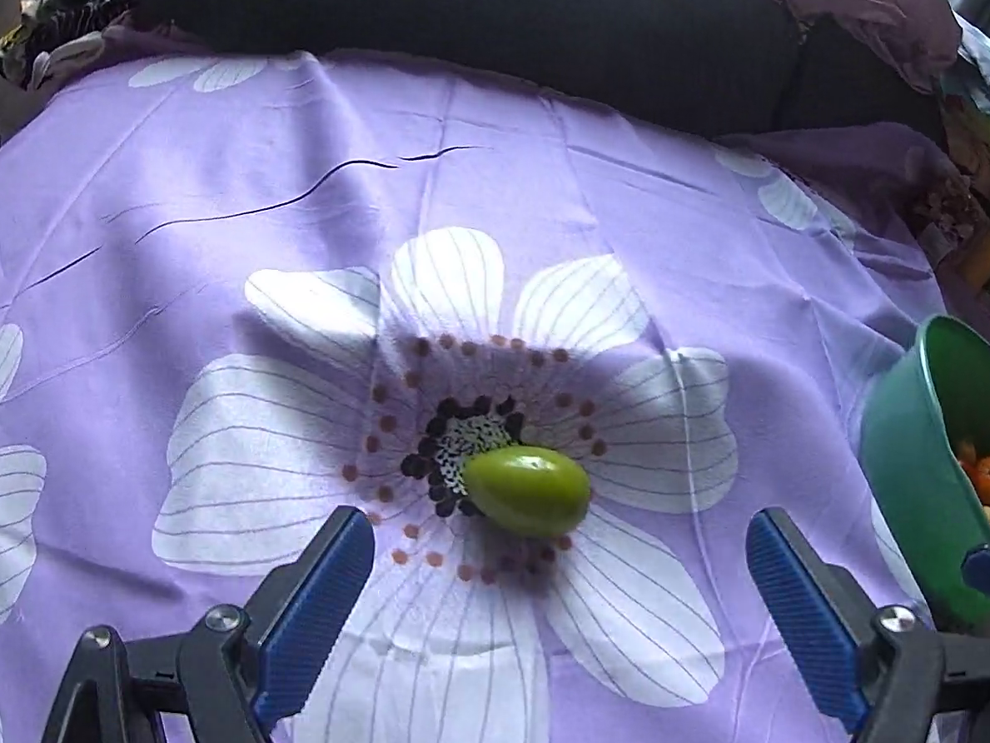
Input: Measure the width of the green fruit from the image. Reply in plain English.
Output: The green fruit: about 4.4 centimeters.
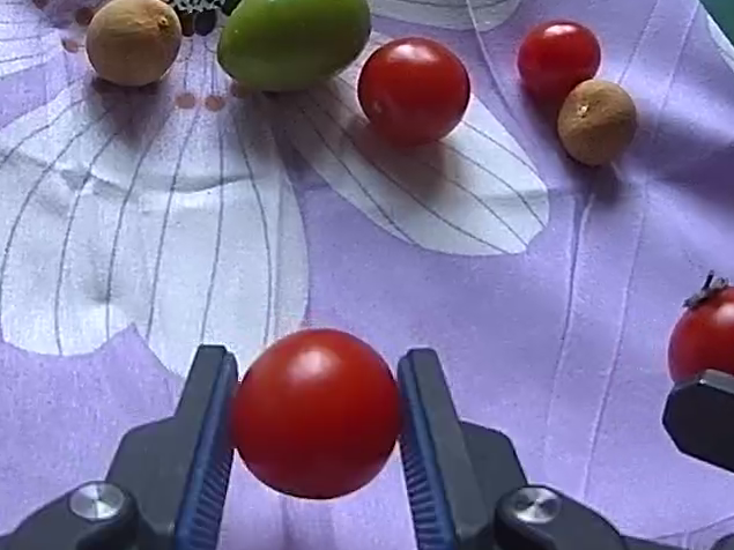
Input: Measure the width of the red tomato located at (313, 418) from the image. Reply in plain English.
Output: The red tomato located at (313, 418): about 2.6 centimeters.
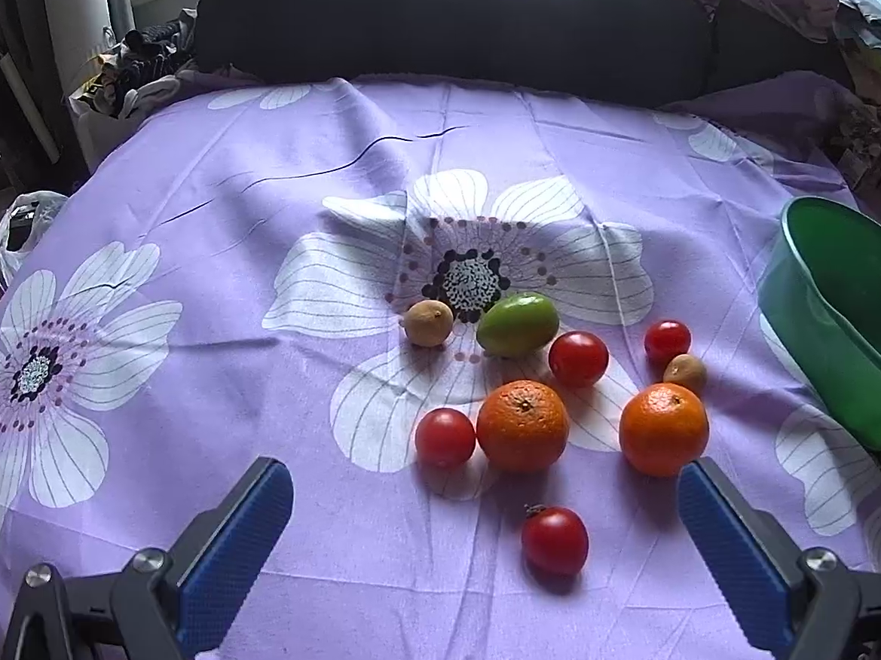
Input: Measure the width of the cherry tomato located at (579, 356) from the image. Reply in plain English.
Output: The cherry tomato located at (579, 356): about 3.2 centimeters.
